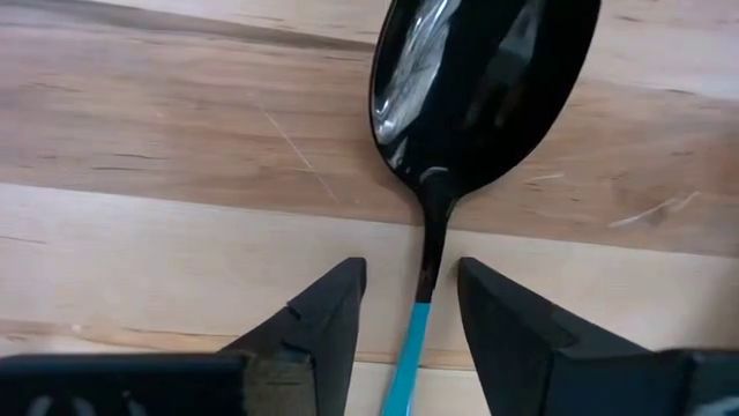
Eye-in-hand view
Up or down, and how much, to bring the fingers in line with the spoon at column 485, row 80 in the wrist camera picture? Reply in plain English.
Approximately 53 mm up.
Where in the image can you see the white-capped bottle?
This image doesn't seem to have a white-capped bottle in it.
